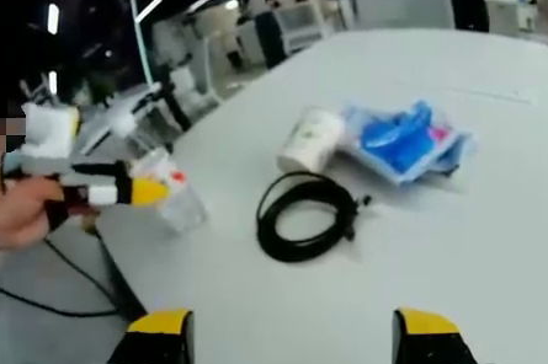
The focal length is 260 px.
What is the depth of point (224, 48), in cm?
395.7
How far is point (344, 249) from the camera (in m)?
0.243
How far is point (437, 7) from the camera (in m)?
0.720
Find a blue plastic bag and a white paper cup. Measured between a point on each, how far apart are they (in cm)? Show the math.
Blue plastic bag: pixel (405, 140), depth ≈ 27.7 cm
White paper cup: pixel (312, 140), depth ≈ 29.6 cm
Difference in the image plane ≈ 10.9 cm
Depth difference = 29.6 - 27.7 = 1.9 cm
Distance = sqrt(difference in the image plane^2 + depth difference^2) = sqrt(10.9^2 + 1.9^2) = 11.1 cm
